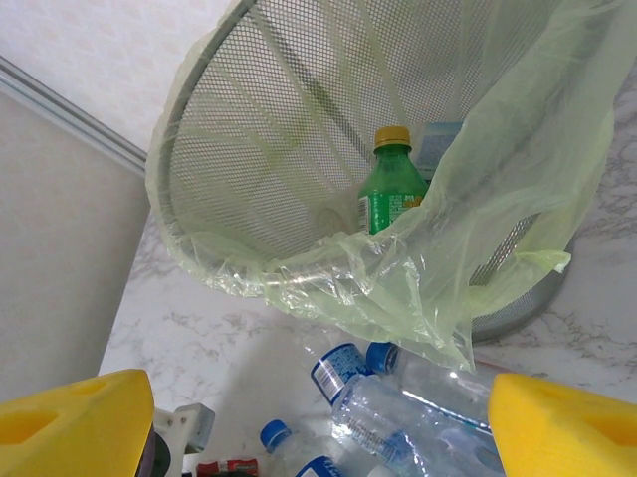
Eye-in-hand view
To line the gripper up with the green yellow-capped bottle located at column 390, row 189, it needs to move 5.4 cm right.
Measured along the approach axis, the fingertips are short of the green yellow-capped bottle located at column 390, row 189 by 22.8 cm.
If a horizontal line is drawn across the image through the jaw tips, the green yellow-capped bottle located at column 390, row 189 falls above it.
